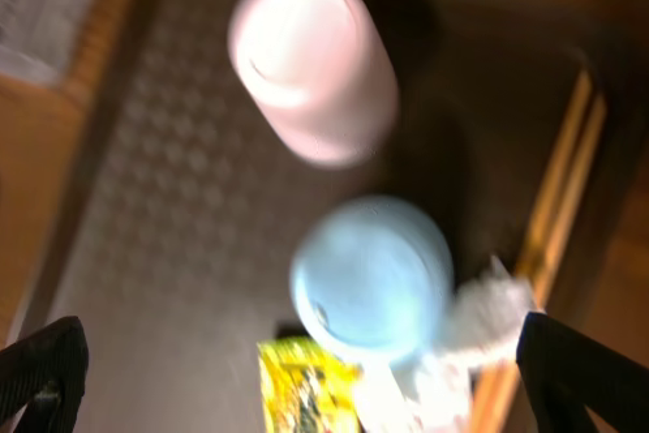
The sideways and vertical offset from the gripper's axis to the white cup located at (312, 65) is 0.3 centimetres to the right and 4.9 centimetres up.
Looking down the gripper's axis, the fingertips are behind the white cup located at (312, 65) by 9.9 centimetres.
